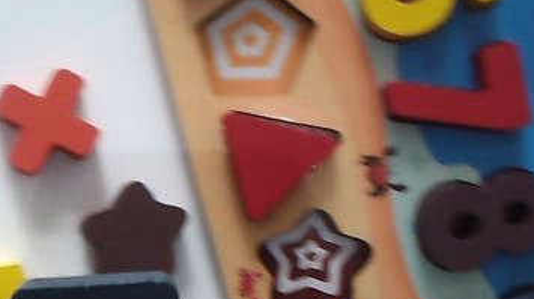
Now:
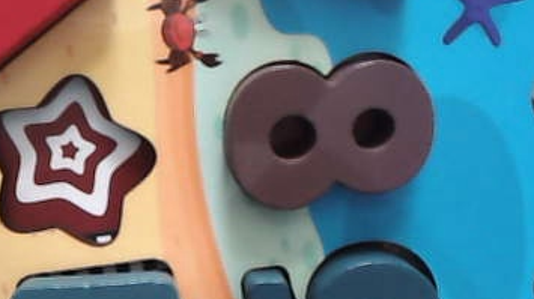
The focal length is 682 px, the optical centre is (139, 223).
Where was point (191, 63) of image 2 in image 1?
[388, 191]
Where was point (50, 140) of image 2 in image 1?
[297, 251]
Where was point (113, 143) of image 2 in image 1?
[339, 247]
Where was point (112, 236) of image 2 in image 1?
out of view
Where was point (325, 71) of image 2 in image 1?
[478, 183]
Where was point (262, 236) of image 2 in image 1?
[451, 292]
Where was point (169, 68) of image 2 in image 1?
[374, 196]
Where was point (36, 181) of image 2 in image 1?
[291, 278]
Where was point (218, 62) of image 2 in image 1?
[406, 188]
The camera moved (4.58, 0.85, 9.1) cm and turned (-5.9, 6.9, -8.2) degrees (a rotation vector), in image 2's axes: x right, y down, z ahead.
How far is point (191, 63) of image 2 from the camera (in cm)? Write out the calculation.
In image 1: (388, 191)
Lens distortion: small
With the camera's turn undone = (388, 191) rotated by (5.9, -6.9, 8.2) degrees = (307, 152)
Shift in x = 307 - 191 = 116 px
Pixels from centre = 307 - 139 = 168 px
Depth = (focal length * move right - pixels from centre * move ahead) / shift = (682 * 4.58 - 168 * 9.1) / 116 = (3123.56 - 1528.8) / 116 = 1594.76 / 116 = 13.7 cm
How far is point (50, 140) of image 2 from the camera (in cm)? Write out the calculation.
In image 1: (297, 251)
Lens distortion: small
With the camera's turn undone = (297, 251) rotated by (5.9, -6.9, 8.2) degrees = (212, 197)
Shift in x = 212 - 50 = 162 px
Pixels from centre = 212 - 139 = 73 px
Depth = (focal length * move right - pixels from centre * move ahead) / shift = (682 * 4.58 - 73 * 9.1) / 162 = (3123.56 - 664.3) / 162 = 2459.26 / 162 = 15.2 cm
